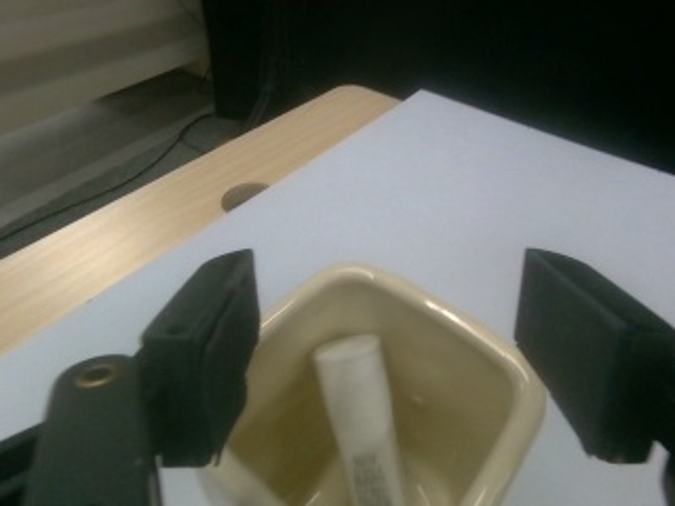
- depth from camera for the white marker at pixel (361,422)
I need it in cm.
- about 15.8 cm
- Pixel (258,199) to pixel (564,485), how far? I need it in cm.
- about 26.8 cm
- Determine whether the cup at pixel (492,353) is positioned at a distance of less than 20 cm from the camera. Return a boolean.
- true
